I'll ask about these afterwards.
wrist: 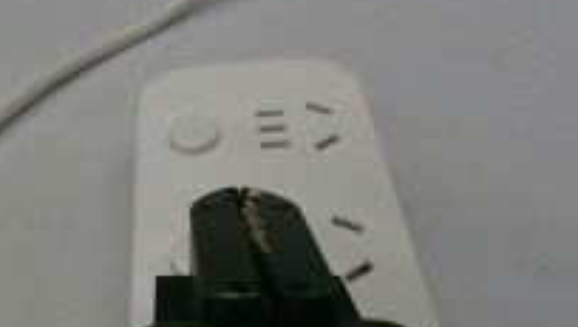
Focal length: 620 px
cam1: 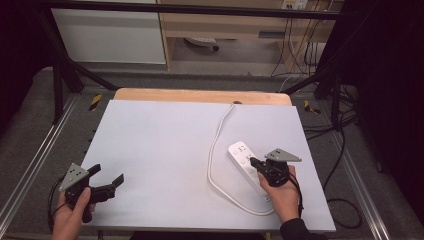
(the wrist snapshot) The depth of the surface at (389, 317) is 13.8 cm.
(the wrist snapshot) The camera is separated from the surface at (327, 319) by 7.5 cm.
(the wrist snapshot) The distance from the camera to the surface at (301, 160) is 16.9 cm.
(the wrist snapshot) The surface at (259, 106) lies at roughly 18.2 cm from the camera.
